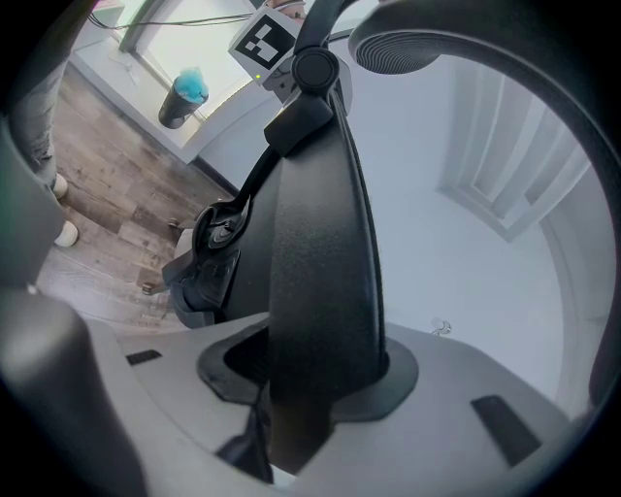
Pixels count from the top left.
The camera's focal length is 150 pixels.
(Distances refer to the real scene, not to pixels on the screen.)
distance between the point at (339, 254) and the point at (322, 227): 2 centimeters
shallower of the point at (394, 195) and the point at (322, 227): The point at (322, 227)
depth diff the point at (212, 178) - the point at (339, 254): 82 centimeters
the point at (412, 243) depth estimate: 81 centimeters
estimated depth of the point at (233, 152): 75 centimeters
